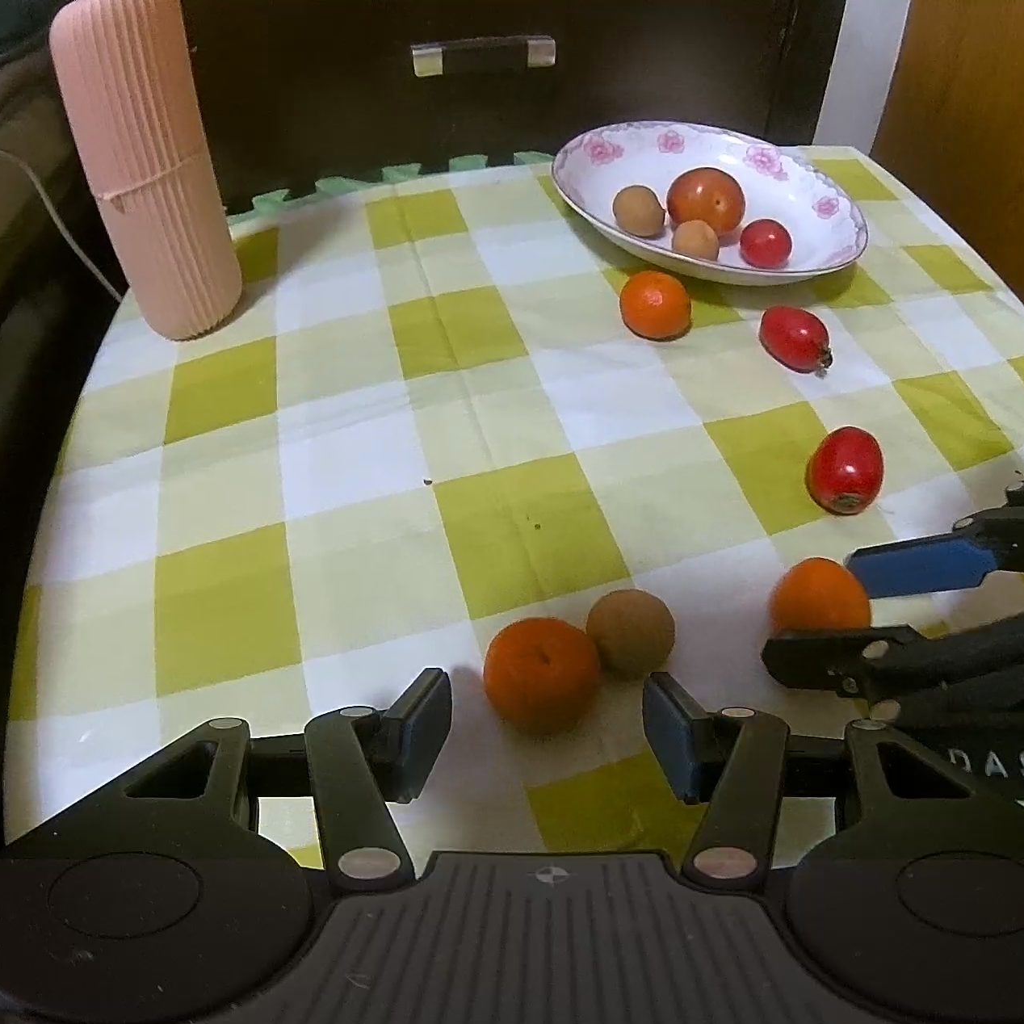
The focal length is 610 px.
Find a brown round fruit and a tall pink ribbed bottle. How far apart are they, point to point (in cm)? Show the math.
Brown round fruit: pixel (631, 625), depth ≈ 17.3 cm
Tall pink ribbed bottle: pixel (169, 238), depth ≈ 20.6 cm
Difference in the image plane ≈ 25.2 cm
Depth difference = 20.6 − 17.3 = 3.3 cm
Distance = √(difference in the image plane² + depth difference²) = √(25.2² + 3.3²) = 25.4 cm
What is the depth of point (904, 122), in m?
0.670
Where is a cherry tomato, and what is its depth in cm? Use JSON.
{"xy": [845, 468], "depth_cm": 20.5}
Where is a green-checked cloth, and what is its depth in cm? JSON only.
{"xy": [429, 442], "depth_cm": 22.8}
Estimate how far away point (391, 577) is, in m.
0.197
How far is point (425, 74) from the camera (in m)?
0.284
